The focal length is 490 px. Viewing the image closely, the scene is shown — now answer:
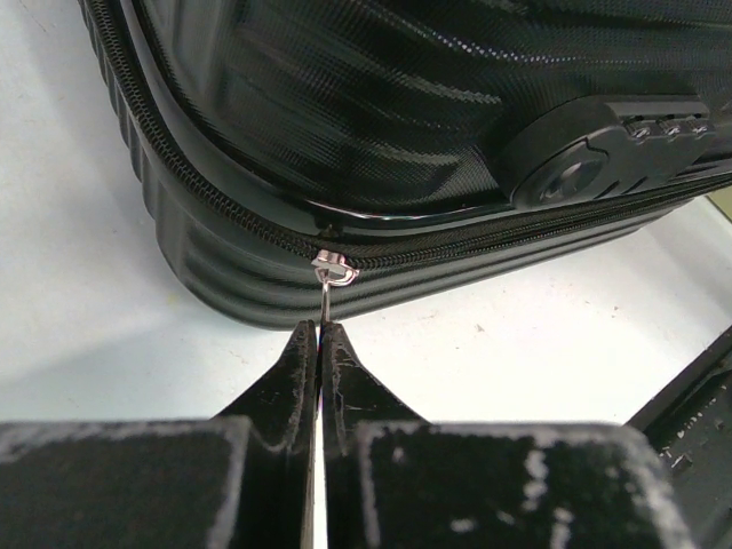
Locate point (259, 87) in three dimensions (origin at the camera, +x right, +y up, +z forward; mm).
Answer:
(-23, 41, 105)

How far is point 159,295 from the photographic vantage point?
219 mm

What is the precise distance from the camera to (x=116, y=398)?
19.2cm

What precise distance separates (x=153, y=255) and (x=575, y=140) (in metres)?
0.185

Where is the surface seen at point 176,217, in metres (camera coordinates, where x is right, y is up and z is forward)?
(-0.063, 0.019, 0.158)

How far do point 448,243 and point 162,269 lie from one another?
5.32 inches

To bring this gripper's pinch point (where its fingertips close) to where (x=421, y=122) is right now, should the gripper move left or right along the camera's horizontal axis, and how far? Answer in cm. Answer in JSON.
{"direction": "right", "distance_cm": 2.6}

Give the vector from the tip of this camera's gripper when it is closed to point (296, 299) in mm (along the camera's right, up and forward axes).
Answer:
(-12, 9, 35)

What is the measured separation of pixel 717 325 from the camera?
0.386 m

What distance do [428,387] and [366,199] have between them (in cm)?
15.0

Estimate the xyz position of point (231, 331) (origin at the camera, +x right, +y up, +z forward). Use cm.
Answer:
(-6.3, -2.7, 22.6)

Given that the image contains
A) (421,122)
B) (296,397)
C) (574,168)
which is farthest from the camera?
(574,168)

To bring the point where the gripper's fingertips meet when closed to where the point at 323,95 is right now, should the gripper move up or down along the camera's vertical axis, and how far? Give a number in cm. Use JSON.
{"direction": "up", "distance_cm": 5.5}

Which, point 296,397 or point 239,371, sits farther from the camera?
point 239,371

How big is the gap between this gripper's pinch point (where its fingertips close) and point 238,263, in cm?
3.7

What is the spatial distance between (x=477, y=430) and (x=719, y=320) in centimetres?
44.0

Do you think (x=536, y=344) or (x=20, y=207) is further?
(x=536, y=344)

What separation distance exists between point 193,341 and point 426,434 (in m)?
0.200

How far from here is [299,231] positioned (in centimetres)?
13.9

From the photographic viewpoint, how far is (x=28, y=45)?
254mm

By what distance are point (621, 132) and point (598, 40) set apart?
2.7 cm

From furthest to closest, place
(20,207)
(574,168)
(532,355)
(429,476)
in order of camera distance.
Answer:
(532,355)
(20,207)
(574,168)
(429,476)

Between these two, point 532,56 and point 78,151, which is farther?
point 78,151

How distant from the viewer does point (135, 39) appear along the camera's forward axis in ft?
0.446

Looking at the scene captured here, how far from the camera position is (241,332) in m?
0.228

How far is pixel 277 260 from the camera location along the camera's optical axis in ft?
0.478

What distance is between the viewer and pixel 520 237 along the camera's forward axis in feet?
0.682
